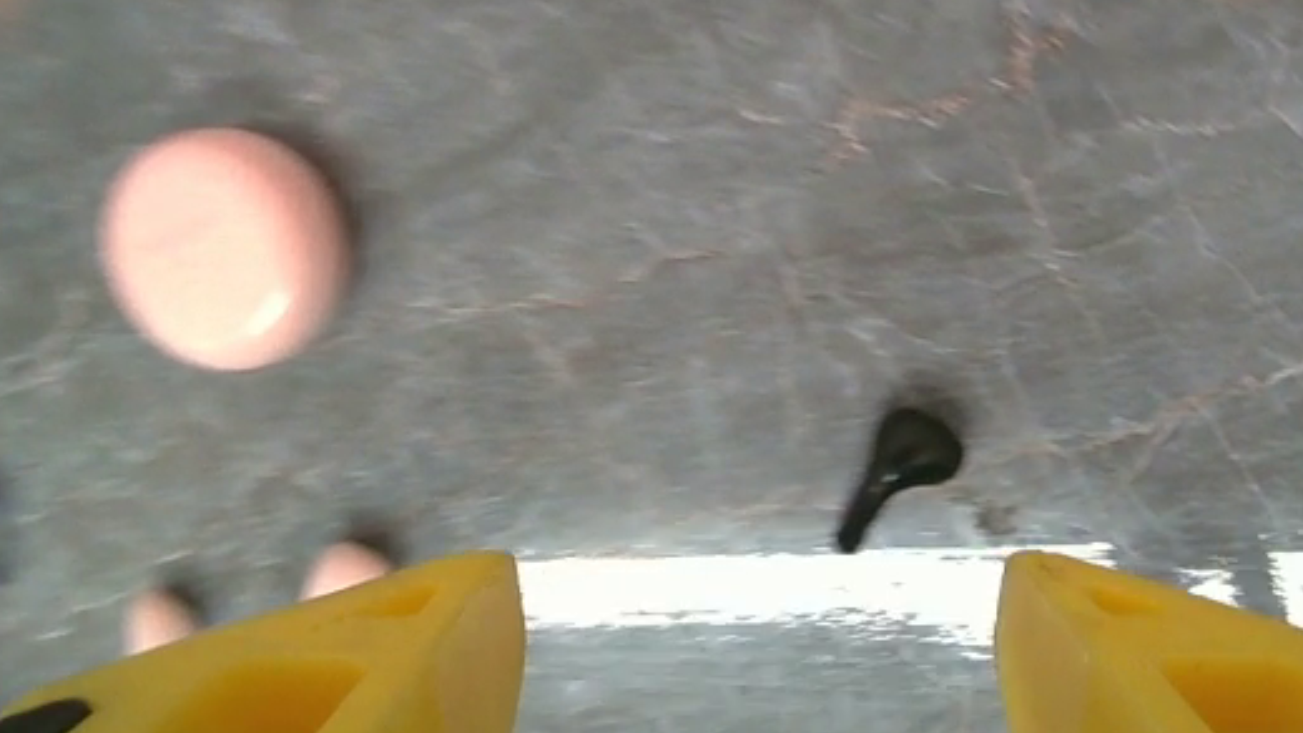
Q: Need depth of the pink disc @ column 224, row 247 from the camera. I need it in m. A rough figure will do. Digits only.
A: 0.19
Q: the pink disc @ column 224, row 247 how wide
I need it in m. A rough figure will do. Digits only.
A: 0.05
